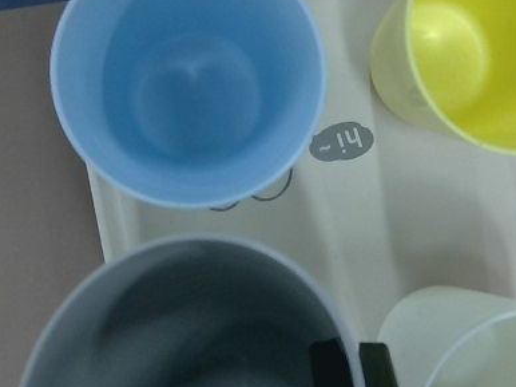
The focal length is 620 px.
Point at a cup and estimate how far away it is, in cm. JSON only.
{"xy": [189, 56], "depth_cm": 24.9}
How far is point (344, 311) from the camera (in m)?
0.264
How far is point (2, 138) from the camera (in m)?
0.244
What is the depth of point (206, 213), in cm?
25.7
